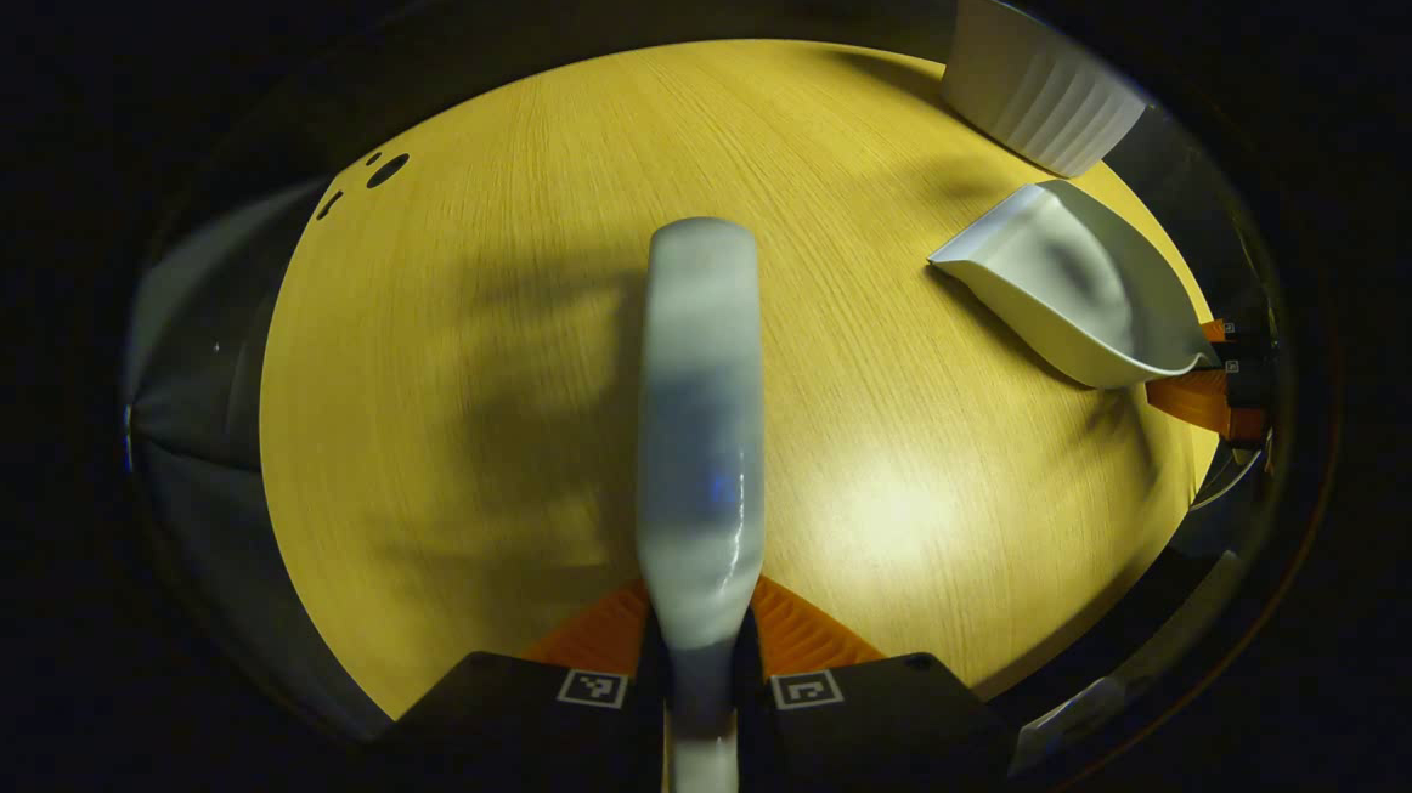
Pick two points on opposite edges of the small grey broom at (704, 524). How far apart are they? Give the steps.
Real span: about 3.3 cm
Opposite edges: (637, 523), (763, 525)
Span in the image = sqrt((763 - 637)^2 + (525 - 523)^2) = 126 px
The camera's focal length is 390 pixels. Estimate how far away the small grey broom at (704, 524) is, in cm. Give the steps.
Distance = focal length * real span / span in the image = 390 * 3.3 / 126 = 10.2 cm
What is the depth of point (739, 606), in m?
0.092
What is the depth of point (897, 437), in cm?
14.7
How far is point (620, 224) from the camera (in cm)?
17.0
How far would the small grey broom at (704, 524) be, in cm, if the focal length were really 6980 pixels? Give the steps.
Distance = focal length * real span / span in the image = 6980 * 3.3 / 126 = 182.8 cm
